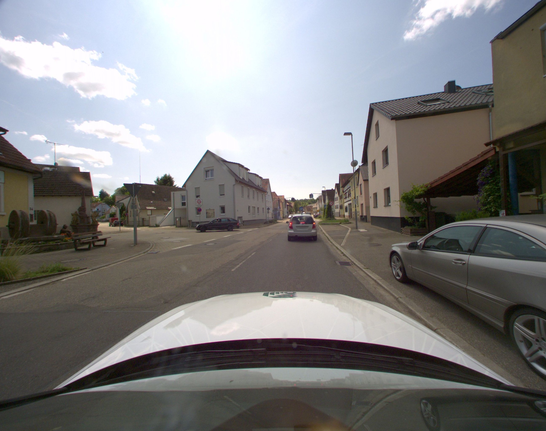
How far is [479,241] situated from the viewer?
2.62 m

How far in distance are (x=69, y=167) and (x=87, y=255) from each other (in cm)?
4152

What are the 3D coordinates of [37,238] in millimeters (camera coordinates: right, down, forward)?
(-11200, 1100, 9573)

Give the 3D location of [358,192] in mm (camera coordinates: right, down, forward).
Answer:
(12168, -3257, 30583)

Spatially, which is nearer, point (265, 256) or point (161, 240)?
point (265, 256)

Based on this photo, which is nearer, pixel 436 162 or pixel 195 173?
pixel 436 162

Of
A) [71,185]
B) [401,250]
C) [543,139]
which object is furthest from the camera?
[71,185]

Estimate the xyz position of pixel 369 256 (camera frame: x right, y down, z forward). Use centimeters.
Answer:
(320, 143, 708)

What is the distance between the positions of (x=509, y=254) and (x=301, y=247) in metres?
7.76

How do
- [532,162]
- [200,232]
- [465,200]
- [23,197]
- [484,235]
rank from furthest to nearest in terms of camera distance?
[200,232] → [23,197] → [465,200] → [532,162] → [484,235]

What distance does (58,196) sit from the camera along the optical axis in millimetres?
20674

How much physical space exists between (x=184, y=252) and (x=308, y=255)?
5.29 m

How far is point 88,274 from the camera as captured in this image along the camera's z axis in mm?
5637

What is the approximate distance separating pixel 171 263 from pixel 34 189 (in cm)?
1540

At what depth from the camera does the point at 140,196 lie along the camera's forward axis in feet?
146

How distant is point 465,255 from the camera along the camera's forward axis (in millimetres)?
2633

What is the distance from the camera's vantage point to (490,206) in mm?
6935

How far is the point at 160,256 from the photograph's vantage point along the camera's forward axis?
25.8ft

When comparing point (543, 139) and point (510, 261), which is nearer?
point (510, 261)

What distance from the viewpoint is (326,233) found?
51.1ft

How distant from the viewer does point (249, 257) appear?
758 cm

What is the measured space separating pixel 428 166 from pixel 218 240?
1325 cm

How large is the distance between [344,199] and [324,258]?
45.4 m
